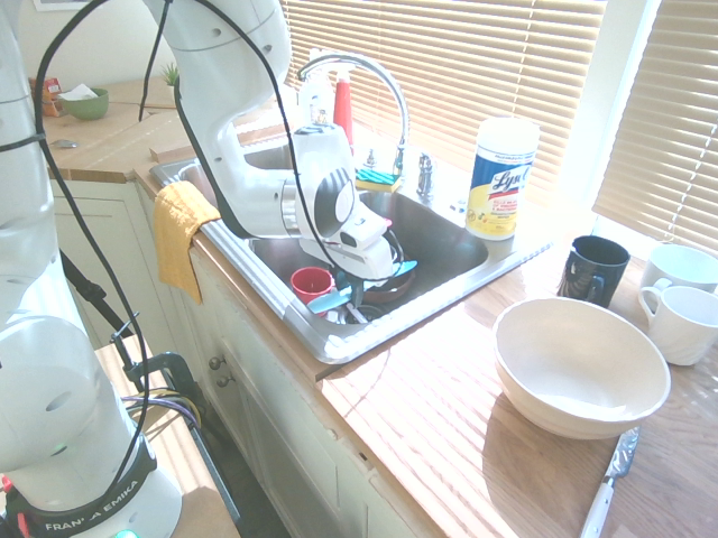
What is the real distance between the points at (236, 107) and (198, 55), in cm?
6.0
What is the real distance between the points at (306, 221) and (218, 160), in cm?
13.1
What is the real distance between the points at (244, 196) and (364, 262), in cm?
22.2
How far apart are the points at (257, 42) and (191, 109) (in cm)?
12.1
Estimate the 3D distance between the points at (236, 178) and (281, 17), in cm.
22.6
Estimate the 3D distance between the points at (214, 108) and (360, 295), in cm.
46.0
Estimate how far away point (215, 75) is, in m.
0.405
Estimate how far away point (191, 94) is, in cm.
44.6
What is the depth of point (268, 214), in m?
0.586
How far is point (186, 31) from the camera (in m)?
0.371
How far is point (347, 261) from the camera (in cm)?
74.8
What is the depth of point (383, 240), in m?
0.703
